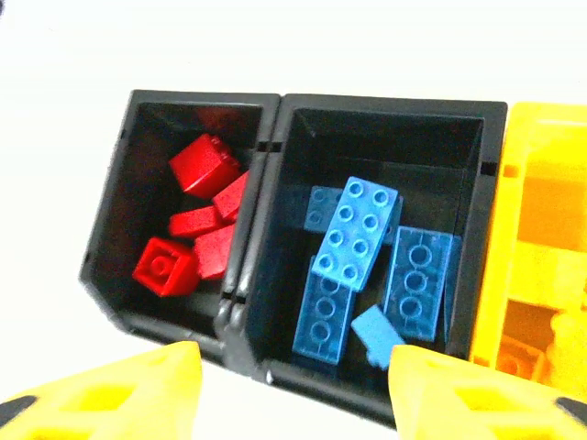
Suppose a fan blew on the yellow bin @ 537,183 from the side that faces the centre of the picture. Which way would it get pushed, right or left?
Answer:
right
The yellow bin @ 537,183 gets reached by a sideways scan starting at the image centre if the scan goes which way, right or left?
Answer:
right
